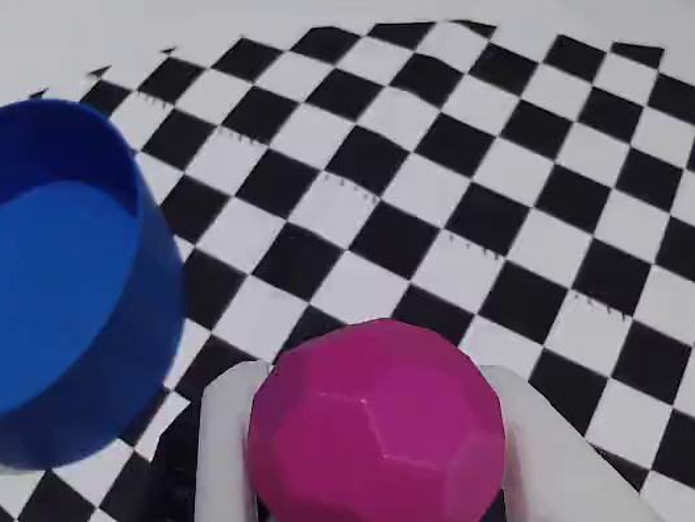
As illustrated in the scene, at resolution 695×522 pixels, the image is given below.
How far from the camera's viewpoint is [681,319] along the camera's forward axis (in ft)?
0.613

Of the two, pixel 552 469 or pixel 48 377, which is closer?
pixel 552 469

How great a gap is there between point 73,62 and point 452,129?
0.500ft

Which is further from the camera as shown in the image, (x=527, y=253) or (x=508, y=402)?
(x=527, y=253)

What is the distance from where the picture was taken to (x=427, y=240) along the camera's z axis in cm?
20.6

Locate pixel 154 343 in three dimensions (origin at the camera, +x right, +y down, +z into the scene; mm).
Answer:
(-50, 21, 178)

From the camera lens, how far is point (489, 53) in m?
0.242

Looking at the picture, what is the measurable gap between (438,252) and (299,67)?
8.5cm

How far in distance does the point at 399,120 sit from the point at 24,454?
0.153 m

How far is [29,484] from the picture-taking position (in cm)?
17.4

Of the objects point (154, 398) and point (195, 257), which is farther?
point (195, 257)

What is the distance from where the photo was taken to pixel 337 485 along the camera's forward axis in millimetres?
82

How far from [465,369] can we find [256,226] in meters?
0.128

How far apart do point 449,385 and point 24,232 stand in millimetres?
179

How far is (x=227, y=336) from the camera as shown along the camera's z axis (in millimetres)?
194

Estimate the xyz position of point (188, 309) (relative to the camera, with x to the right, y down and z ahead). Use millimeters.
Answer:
(-45, 13, 199)

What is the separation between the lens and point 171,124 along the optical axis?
23.2 centimetres

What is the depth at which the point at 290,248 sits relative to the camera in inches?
8.09

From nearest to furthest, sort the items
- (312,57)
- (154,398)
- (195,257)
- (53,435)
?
1. (53,435)
2. (154,398)
3. (195,257)
4. (312,57)

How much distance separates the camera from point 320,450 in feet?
0.276

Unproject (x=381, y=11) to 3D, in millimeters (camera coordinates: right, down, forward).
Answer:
(11, -93, 256)

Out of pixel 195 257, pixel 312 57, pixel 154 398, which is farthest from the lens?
pixel 312 57
